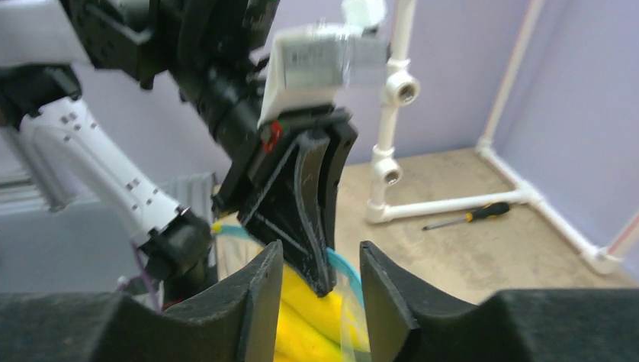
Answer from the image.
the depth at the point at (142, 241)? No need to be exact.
43 cm
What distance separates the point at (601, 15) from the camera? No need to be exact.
60 cm
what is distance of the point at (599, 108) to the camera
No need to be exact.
62 cm
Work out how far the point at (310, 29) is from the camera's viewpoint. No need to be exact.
16 cm
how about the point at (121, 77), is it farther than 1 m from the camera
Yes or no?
No
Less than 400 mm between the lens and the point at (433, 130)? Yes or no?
No
